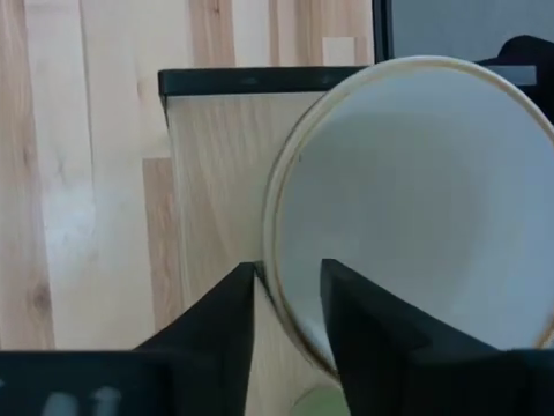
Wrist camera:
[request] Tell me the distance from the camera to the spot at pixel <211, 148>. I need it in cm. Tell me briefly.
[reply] Estimated at 20 cm.
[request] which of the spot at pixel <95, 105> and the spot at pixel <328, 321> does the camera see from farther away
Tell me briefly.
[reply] The spot at pixel <95, 105>.
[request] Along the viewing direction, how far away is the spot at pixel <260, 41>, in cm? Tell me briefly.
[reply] Somewhere near 35 cm.
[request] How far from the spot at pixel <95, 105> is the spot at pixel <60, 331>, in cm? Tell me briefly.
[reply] roughly 20 cm
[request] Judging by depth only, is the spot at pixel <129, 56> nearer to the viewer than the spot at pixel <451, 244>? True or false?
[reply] false
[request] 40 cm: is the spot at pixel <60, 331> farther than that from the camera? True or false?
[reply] false
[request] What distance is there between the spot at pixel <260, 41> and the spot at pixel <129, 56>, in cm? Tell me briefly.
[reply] I get 12 cm.
